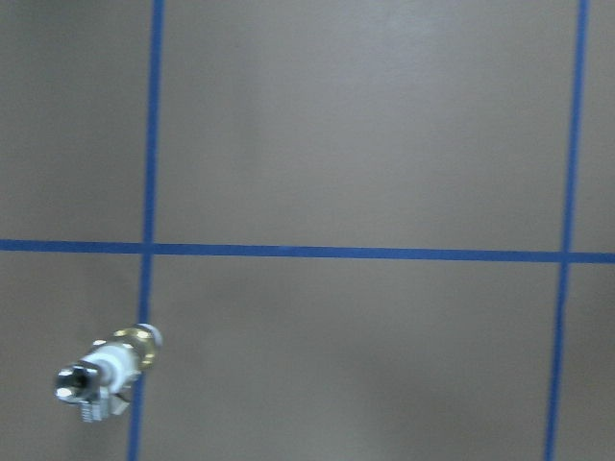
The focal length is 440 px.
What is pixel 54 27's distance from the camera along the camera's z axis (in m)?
0.40

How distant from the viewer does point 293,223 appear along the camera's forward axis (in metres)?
0.41

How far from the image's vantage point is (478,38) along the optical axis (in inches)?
16.34

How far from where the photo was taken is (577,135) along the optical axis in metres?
0.42

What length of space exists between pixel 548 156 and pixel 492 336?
17.9cm

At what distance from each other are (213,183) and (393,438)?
290 mm

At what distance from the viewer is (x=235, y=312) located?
407mm

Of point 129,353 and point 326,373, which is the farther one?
point 326,373

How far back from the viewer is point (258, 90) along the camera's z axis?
1.333 feet

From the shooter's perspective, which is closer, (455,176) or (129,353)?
(129,353)

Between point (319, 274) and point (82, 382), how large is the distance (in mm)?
208

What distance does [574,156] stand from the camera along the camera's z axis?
42.1 cm

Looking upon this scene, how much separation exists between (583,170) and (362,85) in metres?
0.23

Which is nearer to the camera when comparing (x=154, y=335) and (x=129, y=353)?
(x=129, y=353)

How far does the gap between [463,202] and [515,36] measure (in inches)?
6.48

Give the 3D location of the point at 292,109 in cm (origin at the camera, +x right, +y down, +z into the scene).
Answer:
(-1.4, -11.1, 40.8)

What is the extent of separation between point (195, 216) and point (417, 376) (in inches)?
10.00

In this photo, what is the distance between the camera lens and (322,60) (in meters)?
0.41

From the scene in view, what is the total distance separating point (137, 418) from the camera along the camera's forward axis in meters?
0.40

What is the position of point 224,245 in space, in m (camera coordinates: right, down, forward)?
(-0.076, 0.015, 0.406)

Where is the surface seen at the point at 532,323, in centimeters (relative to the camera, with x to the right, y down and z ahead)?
(21.4, 9.0, 42.0)
